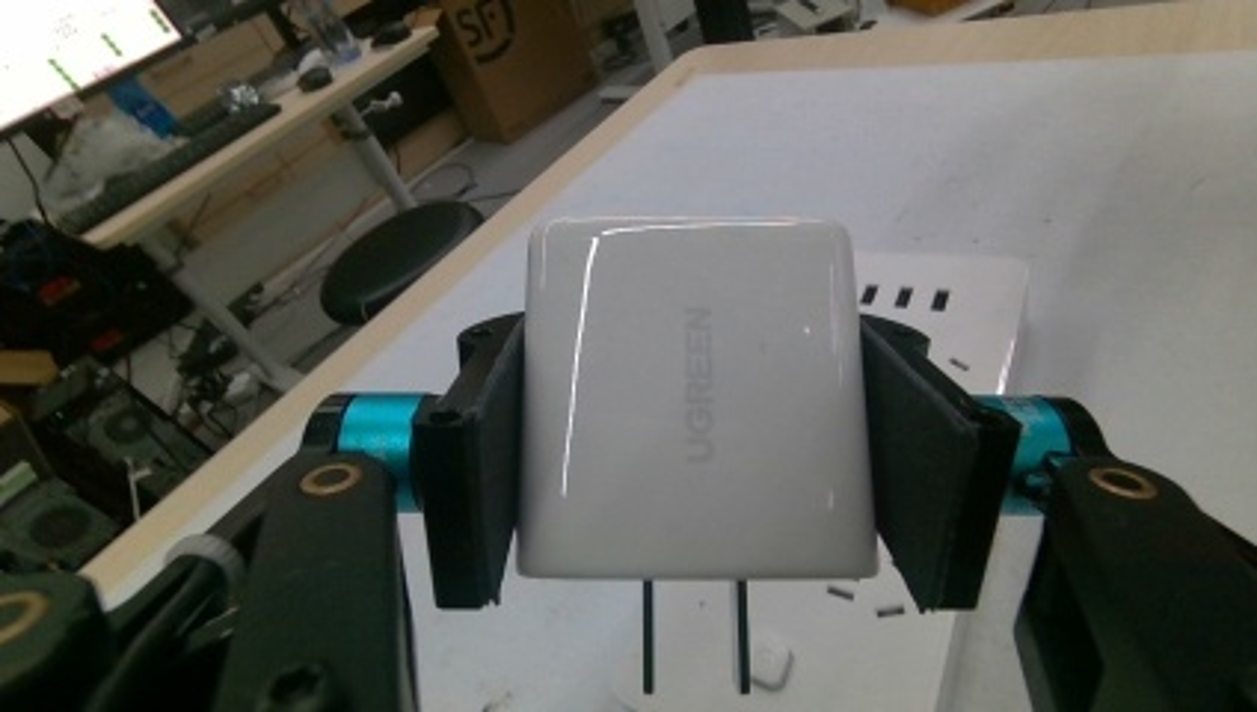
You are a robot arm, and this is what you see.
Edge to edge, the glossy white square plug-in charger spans 42 mm.
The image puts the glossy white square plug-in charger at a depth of 77 mm.
